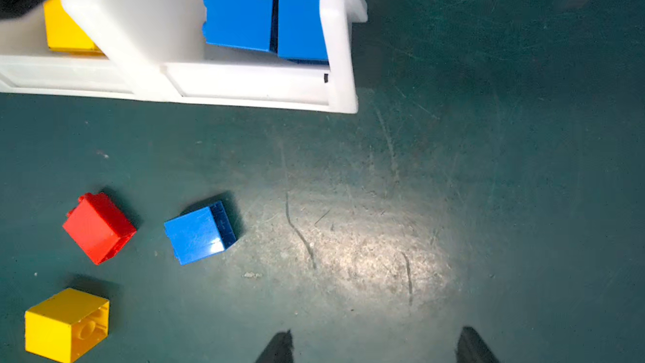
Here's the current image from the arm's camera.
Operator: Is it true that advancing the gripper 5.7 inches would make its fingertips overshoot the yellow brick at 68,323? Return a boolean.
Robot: True
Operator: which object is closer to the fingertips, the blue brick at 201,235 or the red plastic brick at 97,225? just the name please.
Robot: blue brick
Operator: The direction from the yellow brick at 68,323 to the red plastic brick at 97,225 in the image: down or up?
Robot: up
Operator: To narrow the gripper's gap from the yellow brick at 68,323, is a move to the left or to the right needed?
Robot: left
